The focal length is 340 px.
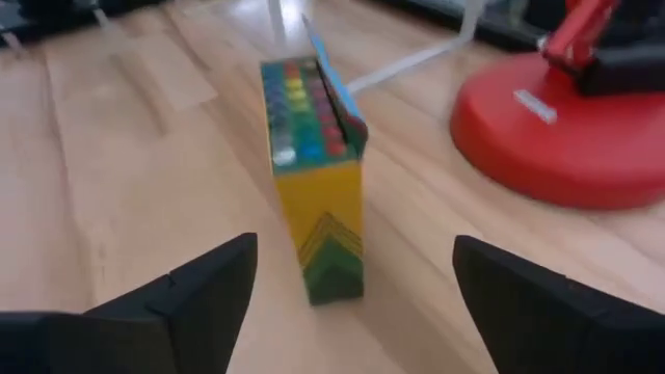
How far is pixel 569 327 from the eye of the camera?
62 millimetres

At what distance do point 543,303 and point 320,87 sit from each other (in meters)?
0.10

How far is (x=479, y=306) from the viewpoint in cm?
9.2

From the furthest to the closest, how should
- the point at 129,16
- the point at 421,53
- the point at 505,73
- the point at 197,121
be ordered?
the point at 129,16 > the point at 421,53 > the point at 197,121 > the point at 505,73

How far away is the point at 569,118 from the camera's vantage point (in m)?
0.21

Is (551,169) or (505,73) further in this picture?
(505,73)

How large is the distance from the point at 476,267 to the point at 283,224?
0.13m

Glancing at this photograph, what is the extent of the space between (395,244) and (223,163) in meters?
0.14

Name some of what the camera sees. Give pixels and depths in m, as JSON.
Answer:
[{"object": "green-and-yellow crayon box", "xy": [316, 165], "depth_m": 0.101}]

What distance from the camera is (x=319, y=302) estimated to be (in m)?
0.17

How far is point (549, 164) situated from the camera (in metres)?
0.19

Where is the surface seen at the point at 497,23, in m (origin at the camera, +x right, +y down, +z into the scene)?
(0.165, -0.163, 0.328)

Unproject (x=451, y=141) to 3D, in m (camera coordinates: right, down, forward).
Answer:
(0.090, -0.035, 0.247)

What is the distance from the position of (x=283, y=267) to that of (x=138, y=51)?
354 millimetres

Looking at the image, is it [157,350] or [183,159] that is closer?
[157,350]

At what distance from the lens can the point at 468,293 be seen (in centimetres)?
9.7

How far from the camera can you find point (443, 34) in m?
0.36

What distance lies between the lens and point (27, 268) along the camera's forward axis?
20.1cm
